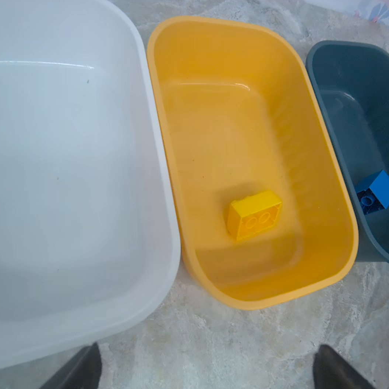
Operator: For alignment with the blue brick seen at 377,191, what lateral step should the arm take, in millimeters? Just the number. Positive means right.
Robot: 206
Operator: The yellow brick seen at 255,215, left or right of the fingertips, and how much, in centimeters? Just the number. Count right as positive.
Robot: 4.8
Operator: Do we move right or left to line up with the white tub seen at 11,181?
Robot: left
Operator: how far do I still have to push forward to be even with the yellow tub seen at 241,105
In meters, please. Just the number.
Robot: 0.262
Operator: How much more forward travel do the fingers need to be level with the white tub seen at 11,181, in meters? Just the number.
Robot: 0.135
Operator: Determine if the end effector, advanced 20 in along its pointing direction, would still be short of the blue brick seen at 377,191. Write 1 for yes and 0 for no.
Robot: 0
